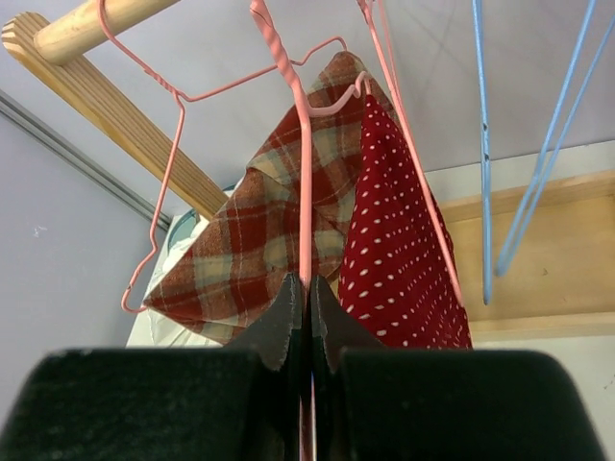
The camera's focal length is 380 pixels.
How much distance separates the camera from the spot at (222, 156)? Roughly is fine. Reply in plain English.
The distance from the camera to the spot at (222, 156) is 32 in.
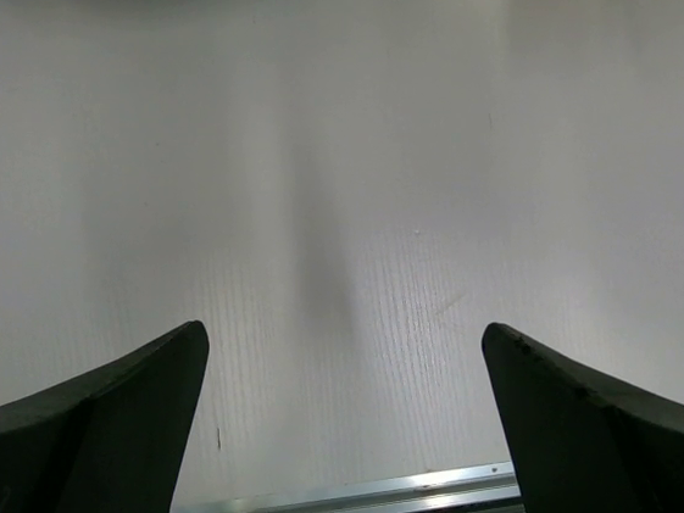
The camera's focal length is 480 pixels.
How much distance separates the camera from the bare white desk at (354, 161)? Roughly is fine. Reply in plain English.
The distance from the camera to the bare white desk at (354, 161) is 12 in.
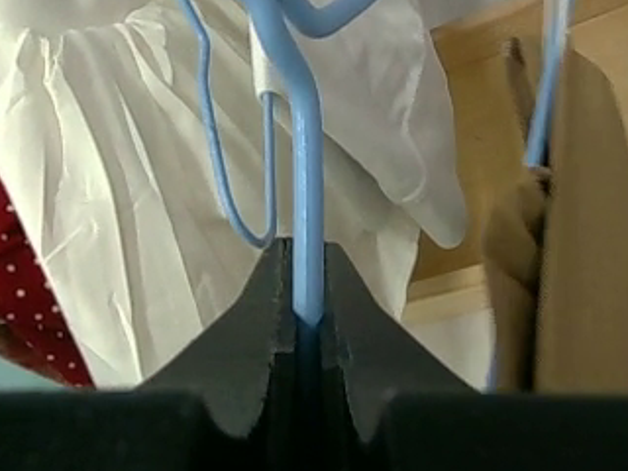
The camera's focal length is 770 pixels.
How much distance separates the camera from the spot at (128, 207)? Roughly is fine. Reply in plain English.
The distance from the camera to the spot at (128, 207) is 12 in.
